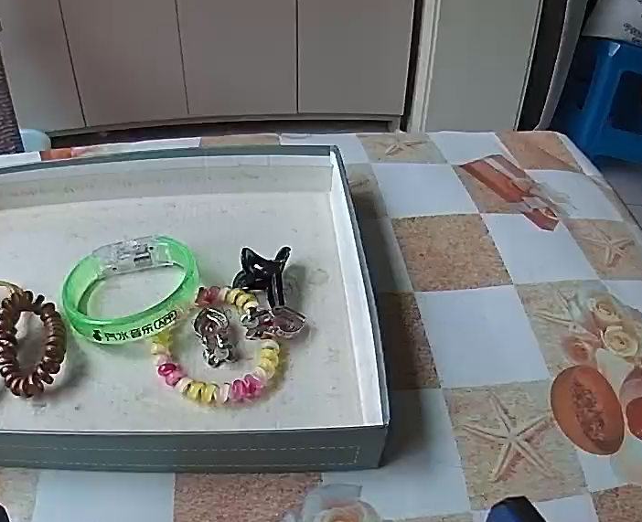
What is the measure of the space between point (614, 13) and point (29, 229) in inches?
57.05

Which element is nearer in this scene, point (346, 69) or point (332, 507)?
point (332, 507)

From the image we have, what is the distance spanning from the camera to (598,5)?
48.78 inches

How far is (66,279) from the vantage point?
30.8cm

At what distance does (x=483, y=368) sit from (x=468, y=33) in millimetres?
1158

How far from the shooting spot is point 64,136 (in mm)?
1473

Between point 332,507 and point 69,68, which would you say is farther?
point 69,68

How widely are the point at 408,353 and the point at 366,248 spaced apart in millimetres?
83

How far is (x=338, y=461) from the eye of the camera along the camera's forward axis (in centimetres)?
22.6

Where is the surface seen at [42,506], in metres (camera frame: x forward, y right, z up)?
(0.206, -0.120, -0.105)

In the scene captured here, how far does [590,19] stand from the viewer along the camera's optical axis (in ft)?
4.15

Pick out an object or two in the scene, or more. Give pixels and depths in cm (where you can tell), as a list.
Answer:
- brown coil hair tie [30, 344]
- green bangle [133, 301]
- grey-green shallow tray [95, 450]: 20.7 cm
- beaded bracelet [219, 364]
- blue stool [627, 99]: 143.9 cm

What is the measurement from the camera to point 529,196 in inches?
15.69

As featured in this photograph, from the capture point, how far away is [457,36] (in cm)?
123.8

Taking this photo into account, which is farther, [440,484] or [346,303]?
[346,303]

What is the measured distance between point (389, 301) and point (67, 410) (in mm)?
180

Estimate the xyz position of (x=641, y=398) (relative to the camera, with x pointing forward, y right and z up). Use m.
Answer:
(0.265, 0.177, -0.067)

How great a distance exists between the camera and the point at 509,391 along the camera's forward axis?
0.27 meters
